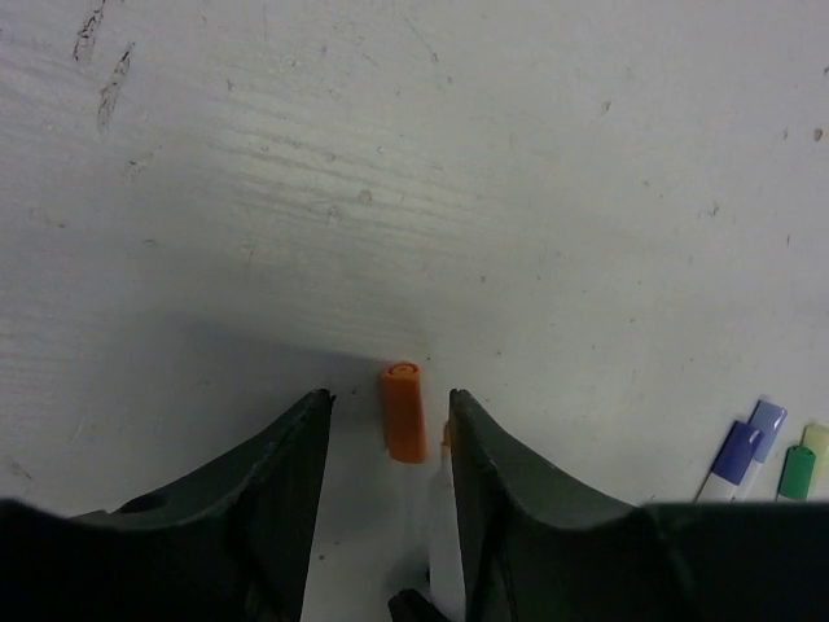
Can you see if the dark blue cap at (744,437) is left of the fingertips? no
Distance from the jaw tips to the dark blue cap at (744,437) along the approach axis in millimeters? roughly 40 mm
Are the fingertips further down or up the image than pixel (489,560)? up
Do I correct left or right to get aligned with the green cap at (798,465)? right
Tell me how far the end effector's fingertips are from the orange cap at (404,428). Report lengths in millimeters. roughly 16 mm
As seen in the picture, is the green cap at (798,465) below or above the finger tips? below
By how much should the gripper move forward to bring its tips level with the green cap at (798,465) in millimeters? roughly 43 mm
